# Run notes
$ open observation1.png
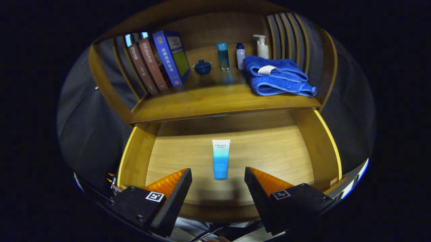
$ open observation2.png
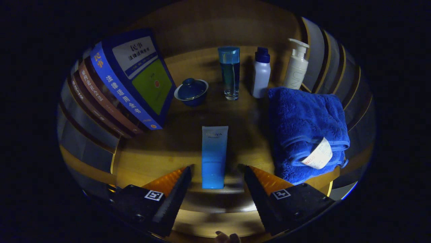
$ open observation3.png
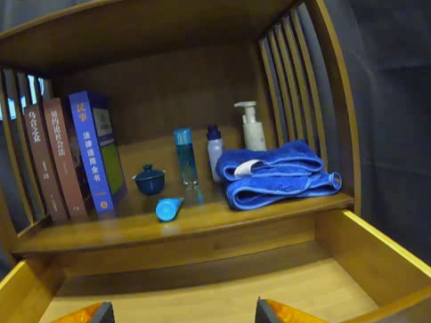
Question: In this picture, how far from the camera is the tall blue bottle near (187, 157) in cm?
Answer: 61 centimetres from the camera.

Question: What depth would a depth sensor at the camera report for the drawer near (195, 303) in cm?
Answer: That's 36 centimetres.

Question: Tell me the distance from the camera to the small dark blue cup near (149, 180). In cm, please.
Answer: It's about 58 centimetres away.

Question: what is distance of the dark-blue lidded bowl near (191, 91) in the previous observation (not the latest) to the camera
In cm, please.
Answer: It's 20 centimetres away.

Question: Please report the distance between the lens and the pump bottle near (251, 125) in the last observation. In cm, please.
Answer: The depth is 62 centimetres.

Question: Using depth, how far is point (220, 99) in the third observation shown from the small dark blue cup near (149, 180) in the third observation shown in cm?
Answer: It comes to 29 centimetres.

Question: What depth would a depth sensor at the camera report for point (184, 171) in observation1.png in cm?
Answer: Somewhere near 13 centimetres.

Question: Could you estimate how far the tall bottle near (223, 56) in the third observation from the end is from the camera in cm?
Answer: The camera is 34 centimetres from the tall bottle near (223, 56) in the third observation from the end.

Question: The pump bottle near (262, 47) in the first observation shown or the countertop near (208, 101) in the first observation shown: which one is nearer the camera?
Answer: The countertop, I think.

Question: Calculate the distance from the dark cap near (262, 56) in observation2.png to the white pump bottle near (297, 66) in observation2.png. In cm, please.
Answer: That's roughly 8 centimetres.

